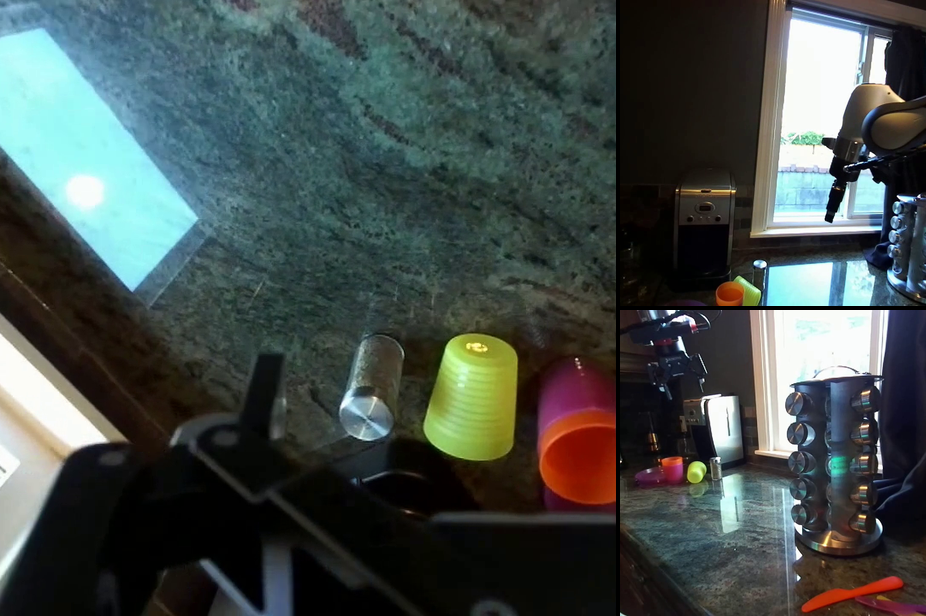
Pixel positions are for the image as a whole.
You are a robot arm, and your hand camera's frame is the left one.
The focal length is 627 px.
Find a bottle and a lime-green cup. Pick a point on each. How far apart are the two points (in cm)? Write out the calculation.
Bottle: at (374, 380), depth ≈ 49.5 cm
Lime-green cup: at (473, 397), depth ≈ 49.6 cm
Offset across the image ≈ 7.9 cm
Depth offset = 49.6 - 49.5 = 0.1 cm
Distance = √(offset across the image² + depth offset²) = √(7.9² + 0.1²) = 7.9 cm
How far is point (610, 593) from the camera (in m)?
0.08
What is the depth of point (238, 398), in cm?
62.8
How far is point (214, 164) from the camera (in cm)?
50.3
